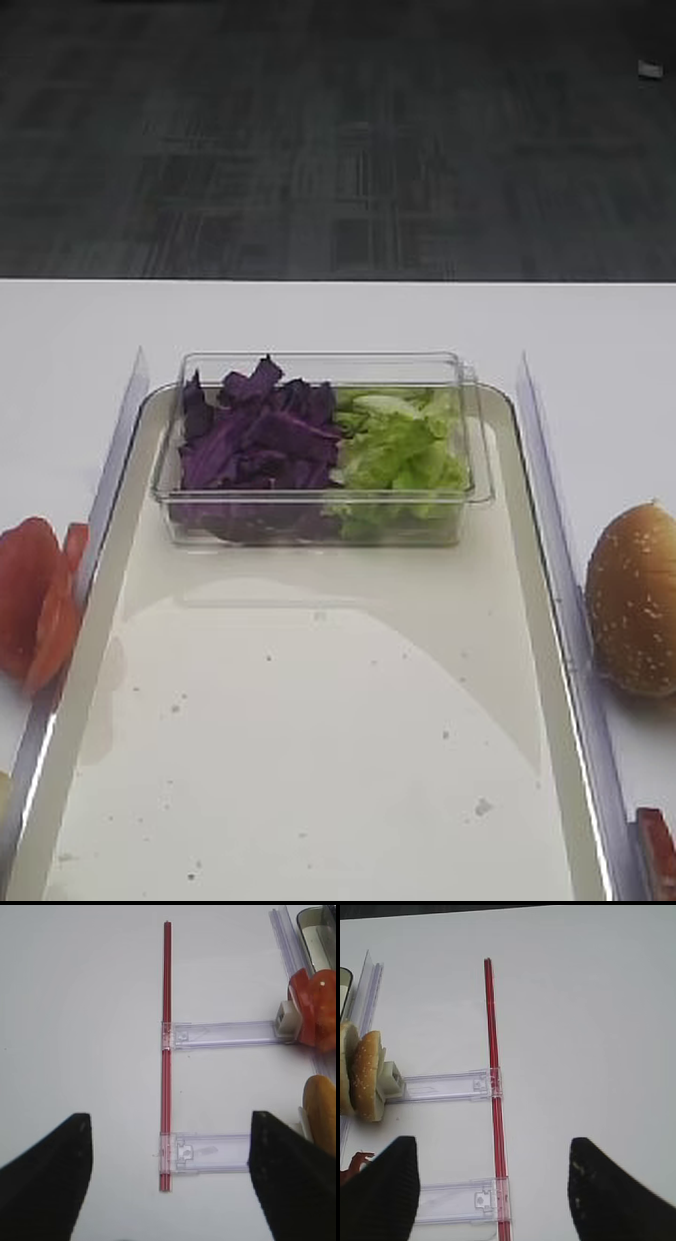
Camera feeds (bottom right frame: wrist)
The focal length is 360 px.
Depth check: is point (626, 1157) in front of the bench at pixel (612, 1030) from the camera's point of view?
yes
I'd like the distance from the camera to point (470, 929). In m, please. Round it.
0.58 meters
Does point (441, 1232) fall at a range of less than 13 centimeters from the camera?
no
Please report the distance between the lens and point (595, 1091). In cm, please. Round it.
40 centimeters
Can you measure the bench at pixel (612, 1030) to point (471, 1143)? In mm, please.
220 millimeters
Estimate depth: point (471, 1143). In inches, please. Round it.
14 inches
